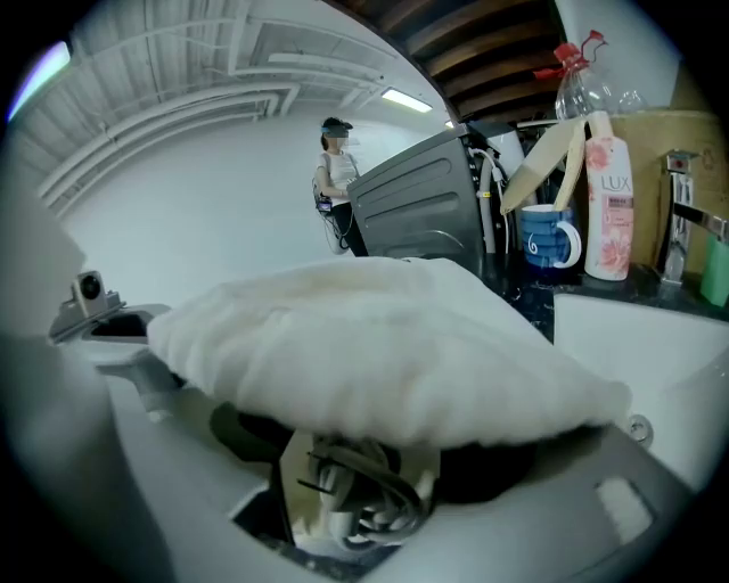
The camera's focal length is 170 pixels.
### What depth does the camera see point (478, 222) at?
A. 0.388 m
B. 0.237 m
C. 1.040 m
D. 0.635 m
A. 0.388 m

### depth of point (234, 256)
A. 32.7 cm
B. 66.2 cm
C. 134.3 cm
C. 134.3 cm

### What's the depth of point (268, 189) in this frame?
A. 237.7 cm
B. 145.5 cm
B. 145.5 cm

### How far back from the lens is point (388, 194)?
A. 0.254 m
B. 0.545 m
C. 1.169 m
B. 0.545 m

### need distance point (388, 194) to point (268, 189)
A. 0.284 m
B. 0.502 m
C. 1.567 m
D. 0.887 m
C. 1.567 m

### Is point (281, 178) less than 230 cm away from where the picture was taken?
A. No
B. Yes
B. Yes

